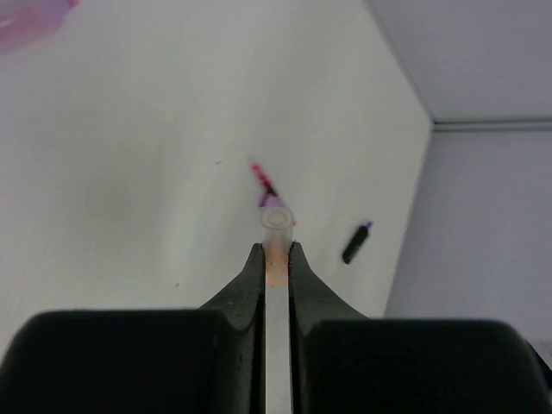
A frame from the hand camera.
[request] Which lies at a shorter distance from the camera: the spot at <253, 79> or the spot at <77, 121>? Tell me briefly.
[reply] Closer: the spot at <77, 121>
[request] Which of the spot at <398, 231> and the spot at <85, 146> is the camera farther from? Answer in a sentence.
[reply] It would be the spot at <398, 231>.
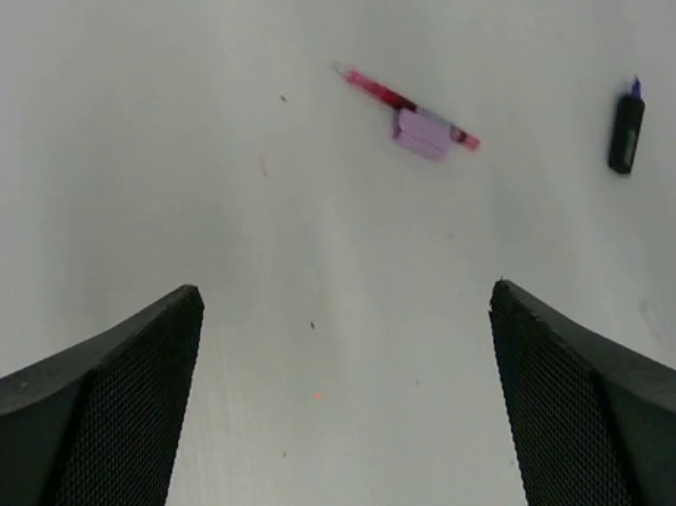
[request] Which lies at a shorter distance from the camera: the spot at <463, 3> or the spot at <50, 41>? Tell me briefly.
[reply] Closer: the spot at <50, 41>
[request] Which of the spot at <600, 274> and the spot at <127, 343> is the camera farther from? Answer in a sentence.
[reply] It would be the spot at <600, 274>.
